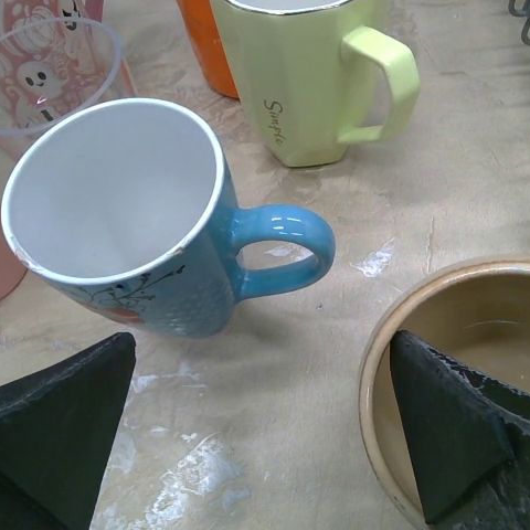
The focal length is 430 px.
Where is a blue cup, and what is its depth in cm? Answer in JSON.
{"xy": [120, 210], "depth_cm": 20.6}
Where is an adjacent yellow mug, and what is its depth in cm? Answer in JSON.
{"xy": [303, 55], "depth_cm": 18.9}
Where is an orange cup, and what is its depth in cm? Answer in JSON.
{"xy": [199, 21], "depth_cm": 26.1}
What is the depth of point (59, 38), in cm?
25.6
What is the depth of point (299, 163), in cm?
26.9
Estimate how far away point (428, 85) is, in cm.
29.9
